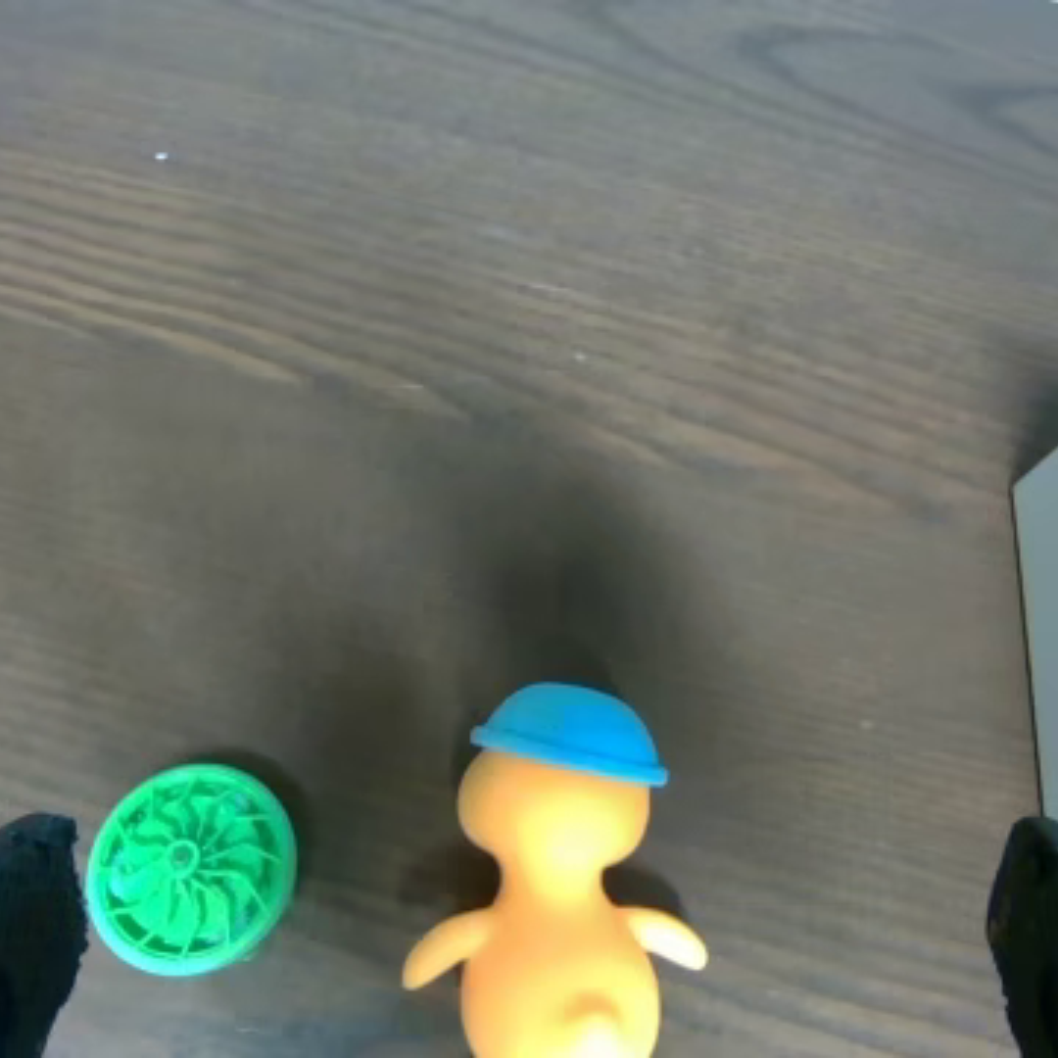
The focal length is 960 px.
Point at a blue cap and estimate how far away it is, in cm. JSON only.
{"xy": [565, 724], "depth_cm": 25.1}
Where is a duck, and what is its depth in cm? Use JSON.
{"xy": [559, 994], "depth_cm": 21.9}
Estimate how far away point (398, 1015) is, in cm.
25.7
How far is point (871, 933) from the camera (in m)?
0.282
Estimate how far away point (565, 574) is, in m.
0.322
